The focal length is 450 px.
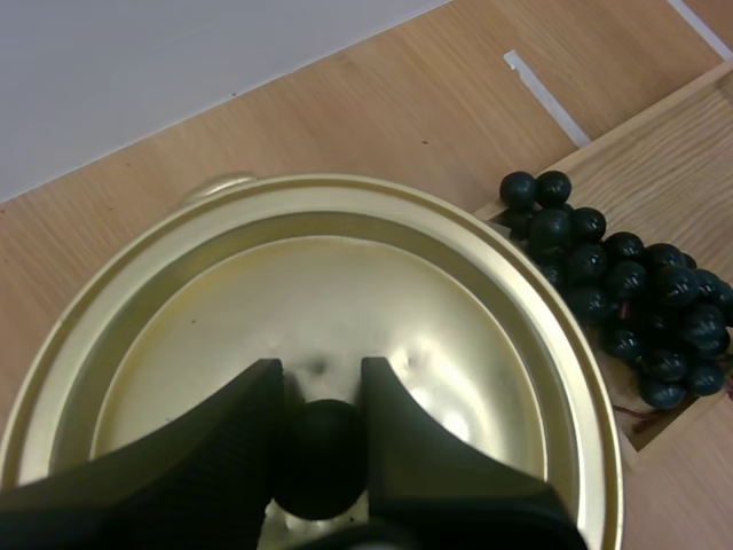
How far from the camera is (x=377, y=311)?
14.7 centimetres

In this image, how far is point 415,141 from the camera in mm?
290

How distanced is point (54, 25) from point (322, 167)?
0.613ft

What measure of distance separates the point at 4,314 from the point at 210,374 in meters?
0.16

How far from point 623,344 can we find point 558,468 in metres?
0.12

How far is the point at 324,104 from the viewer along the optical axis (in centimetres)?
28.9

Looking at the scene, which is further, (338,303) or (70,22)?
(70,22)

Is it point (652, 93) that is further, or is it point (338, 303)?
point (652, 93)

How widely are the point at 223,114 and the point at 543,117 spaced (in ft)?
0.70

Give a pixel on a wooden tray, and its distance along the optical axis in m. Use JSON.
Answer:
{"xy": [687, 109], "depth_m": 0.318}

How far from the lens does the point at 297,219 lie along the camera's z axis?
145mm

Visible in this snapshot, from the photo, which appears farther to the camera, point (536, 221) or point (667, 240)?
point (667, 240)

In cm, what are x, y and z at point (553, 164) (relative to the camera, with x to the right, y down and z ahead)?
(12.1, -7.4, 30.0)

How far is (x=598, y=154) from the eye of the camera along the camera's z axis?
28.2 cm

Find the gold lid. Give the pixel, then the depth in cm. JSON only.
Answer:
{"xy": [310, 332], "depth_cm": 14.4}

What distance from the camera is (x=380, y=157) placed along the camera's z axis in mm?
283

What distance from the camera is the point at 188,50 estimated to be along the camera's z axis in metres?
0.28

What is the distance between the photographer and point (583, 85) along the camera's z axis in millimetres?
323

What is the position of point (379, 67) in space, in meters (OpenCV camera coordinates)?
(0.003, -0.141, 0.303)
